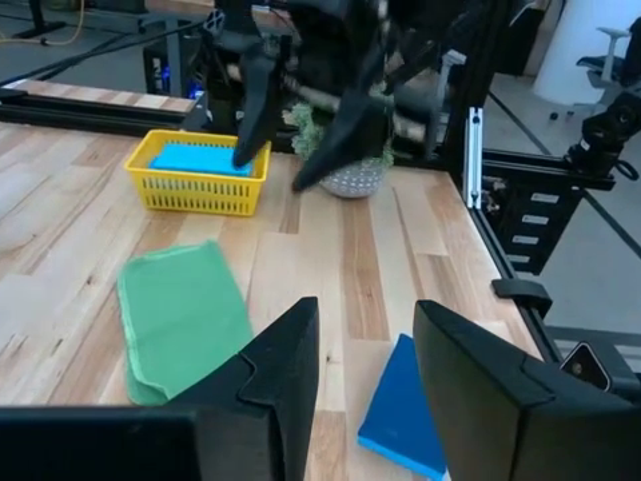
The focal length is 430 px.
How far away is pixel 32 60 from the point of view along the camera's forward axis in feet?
12.545

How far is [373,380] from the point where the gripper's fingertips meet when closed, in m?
0.272

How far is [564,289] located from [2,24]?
19.291ft

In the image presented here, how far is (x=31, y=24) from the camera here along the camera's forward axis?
486.3 centimetres

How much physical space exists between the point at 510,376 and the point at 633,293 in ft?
8.424

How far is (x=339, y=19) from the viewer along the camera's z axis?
0.892ft

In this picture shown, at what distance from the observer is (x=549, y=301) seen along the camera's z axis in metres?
0.462

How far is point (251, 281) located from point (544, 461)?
1.336 ft

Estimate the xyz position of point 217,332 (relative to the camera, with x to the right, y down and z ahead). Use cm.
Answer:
(-9.1, 8.1, 38.3)

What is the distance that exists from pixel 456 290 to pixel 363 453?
0.224 m

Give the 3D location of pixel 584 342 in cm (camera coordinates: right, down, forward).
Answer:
(21.8, 8.4, 34.8)

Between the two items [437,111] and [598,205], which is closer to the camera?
[437,111]

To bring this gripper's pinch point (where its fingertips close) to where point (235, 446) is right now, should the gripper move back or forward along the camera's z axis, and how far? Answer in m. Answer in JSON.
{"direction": "back", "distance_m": 0.067}

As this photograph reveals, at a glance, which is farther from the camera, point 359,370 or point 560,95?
point 560,95

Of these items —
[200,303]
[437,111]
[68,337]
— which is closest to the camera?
[437,111]

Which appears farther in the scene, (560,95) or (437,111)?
(560,95)

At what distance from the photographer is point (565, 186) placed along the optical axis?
2.449ft

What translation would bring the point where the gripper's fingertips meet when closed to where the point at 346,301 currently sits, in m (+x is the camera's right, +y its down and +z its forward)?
(0.013, 0.041, 0.329)

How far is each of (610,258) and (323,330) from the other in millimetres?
2524

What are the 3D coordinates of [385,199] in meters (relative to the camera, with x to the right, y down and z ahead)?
(0.094, -0.059, 0.624)

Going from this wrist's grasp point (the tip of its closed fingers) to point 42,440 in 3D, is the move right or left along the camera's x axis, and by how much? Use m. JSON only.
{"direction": "left", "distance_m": 0.036}

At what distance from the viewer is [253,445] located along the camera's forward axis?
4.8cm

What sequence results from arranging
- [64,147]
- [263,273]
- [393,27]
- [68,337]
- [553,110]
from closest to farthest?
[393,27] < [68,337] < [263,273] < [64,147] < [553,110]

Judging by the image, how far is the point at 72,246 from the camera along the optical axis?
18.15 inches

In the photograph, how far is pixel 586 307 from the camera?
195.9 cm

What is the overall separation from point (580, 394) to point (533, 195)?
782 millimetres

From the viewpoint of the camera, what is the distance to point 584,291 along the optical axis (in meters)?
2.066
